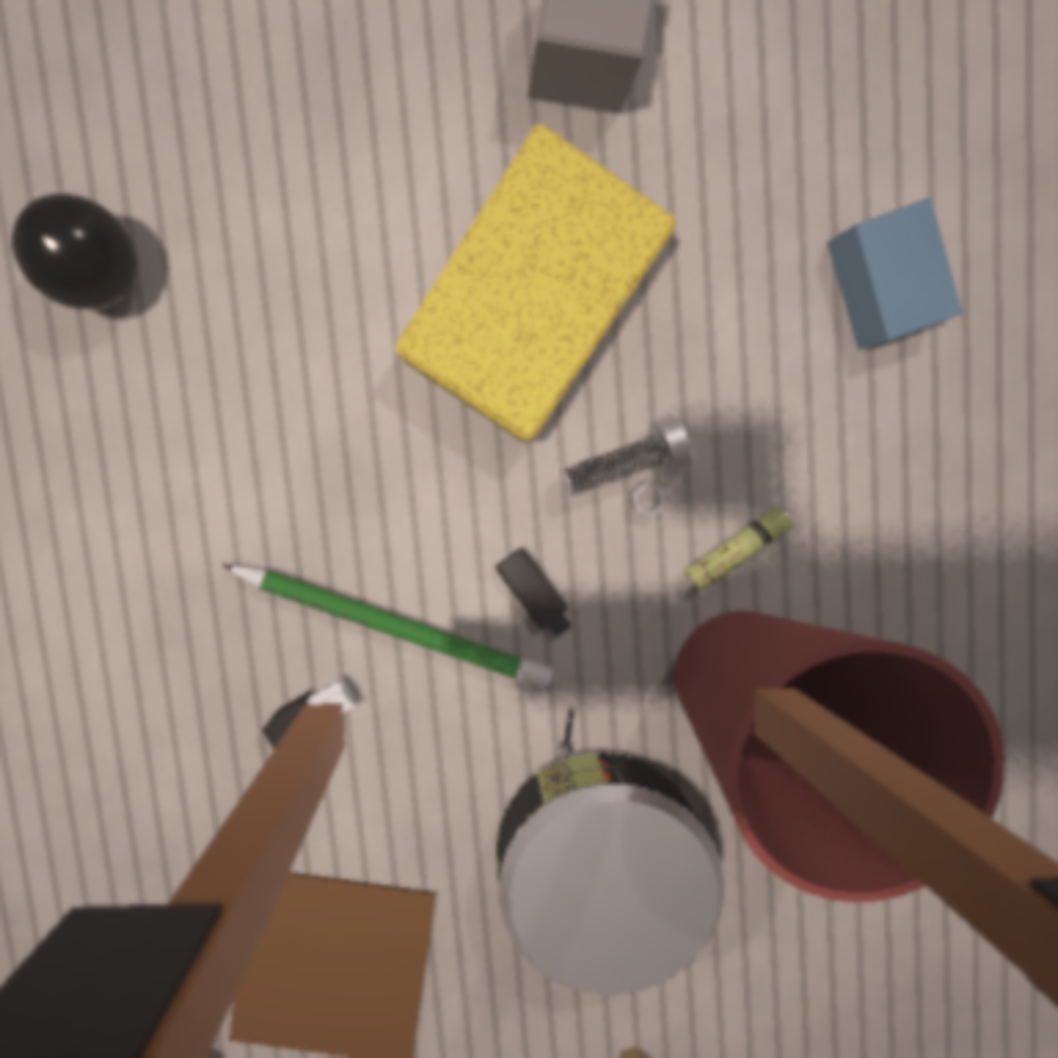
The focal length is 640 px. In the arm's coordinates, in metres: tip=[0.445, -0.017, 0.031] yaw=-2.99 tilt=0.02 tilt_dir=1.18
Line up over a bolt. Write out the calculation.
Bolt: pixel (640, 455)
Spot straight below the gripper: (517, 612)
Offset right in the picture ≈ 0.047 m
Offset up in the picture ≈ 0.062 m
Picture right, in the arm's axes = (cos(yaw), sin(yaw)) = (cos(-2.99), sin(-2.99)) = (-0.989, -0.151)
Picture up, in the arm's axes = (-sin(yaw), cos(yaw)) = (0.151, -0.989)
Move = offset right × picture right + offset up × picture up = 0.047 × (-0.989, -0.151) + 0.062 × (0.151, -0.989) = (-0.037, -0.068) m
Goal = tip + move = (0.445, -0.017) + (-0.037, -0.068) = (0.408, -0.085) m
Length of the move = √((-0.037)² + (-0.068)²) = 0.077 m
Lined up already (within 0.02 m)? 0.077 ≥ 0.02, so no
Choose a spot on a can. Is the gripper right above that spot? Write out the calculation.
Can: pixel (607, 874)
Spot straight below the gripper: (517, 612)
Offset right in the picture ≈ 0.028 m
Offset up in the picture ≈ -0.092 m
Picture right, in the arm's axes = (cos(yaw), sin(yaw)) = (cos(-2.99), sin(-2.99)) = (-0.989, -0.151)
Picture up, in the arm's axes = (-sin(yaw), cos(yaw)) = (0.151, -0.989)
Move = offset right × picture right + offset up × picture up = 0.028 × (-0.989, -0.151) + (-0.092) × (0.151, -0.989) = (-0.042, 0.087) m
Goal = tip + move = (0.445, -0.017) + (-0.042, 0.087) = (0.403, 0.070) m
Length of the move = √((-0.042)² + 0.087²) = 0.097 m
Lined up (within 0.02 m)? 0.097 ≥ 0.02, so no
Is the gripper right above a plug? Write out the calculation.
Plug: pixel (533, 590)
Spot straight below the gripper: (517, 612)
Offset right in the picture ≈ 0.007 m
Offset up in the picture ≈ 0.010 m
Picture right, in the arm's axes = (cos(yaw), sin(yaw)) = (cos(-2.99), sin(-2.99)) = (-0.989, -0.151)
Picture up, in the arm's axes = (-sin(yaw), cos(yaw)) = (0.151, -0.989)
Move = offset right × picture right + offset up × picture up = 0.007 × (-0.989, -0.151) + 0.010 × (0.151, -0.989) = (-0.005, -0.011) m
Goal = tip + move = (0.445, -0.017) + (-0.005, -0.011) = (0.440, -0.028) m
Length of the move = √((-0.005)² + (-0.011)²) = 0.012 m
Lined up (within 0.02 m)? 0.012 < 0.02, so yes
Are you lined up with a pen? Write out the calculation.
Pen: pixel (395, 626)
Spot straight below the gripper: (517, 612)
Offset right in the picture ≈ -0.049 m
Offset up in the picture ≈ -0.003 m
Picture right, in the arm's axes = (cos(yaw), sin(yaw)) = (cos(-2.99), sin(-2.99)) = (-0.989, -0.151)
Picture up, in the arm's axes = (-sin(yaw), cos(yaw)) = (0.151, -0.989)
Move = offset right × picture right + offset up × picture up = -0.049 × (-0.989, -0.151) + (-0.003) × (0.151, -0.989) = (0.048, 0.010) m
Goal = tip + move = (0.445, -0.017) + (0.048, 0.010) = (0.493, -0.007) m
Length of the move = √(0.048² + 0.010²) = 0.049 m
Lined up (within 0.02 m)? 0.049 ≥ 0.02, so no
